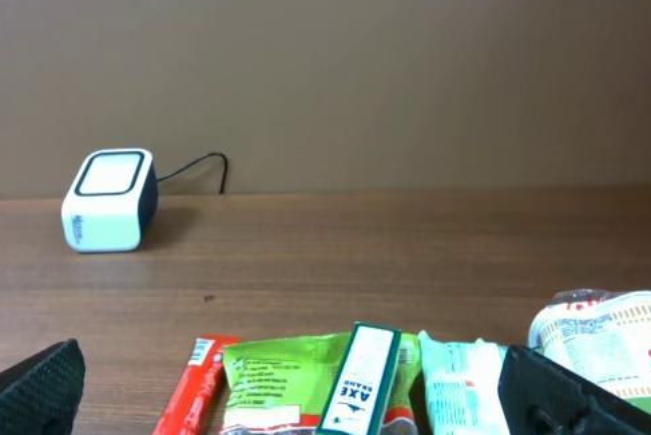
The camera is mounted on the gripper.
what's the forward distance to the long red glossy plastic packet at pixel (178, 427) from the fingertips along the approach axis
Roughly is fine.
5 in.
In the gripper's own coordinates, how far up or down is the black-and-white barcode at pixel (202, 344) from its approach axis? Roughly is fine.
7 in down.
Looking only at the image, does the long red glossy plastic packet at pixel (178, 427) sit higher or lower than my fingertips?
Lower.
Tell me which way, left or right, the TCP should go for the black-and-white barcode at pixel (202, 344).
Left.
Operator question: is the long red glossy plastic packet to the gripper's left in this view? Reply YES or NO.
YES.
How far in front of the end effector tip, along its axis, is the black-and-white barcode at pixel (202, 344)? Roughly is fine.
8 in.
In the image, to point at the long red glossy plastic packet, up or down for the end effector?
Down.
